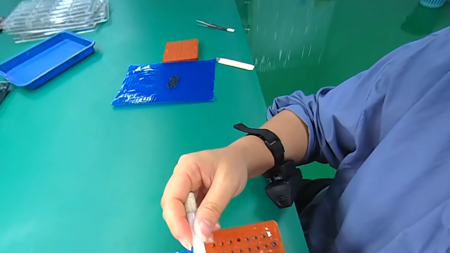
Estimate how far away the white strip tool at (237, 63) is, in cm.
52.3
